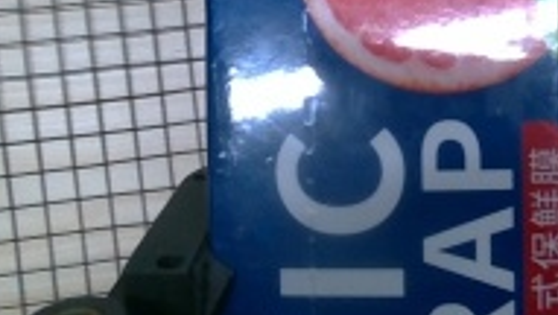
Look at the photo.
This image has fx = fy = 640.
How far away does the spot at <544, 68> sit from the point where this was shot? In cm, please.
6.2 cm

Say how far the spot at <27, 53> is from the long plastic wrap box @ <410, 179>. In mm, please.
234 mm

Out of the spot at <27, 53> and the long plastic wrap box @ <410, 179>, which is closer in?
the long plastic wrap box @ <410, 179>

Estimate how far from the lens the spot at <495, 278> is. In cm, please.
6.3 cm

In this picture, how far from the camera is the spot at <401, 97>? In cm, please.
6.5 cm

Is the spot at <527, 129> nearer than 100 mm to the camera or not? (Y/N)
Y

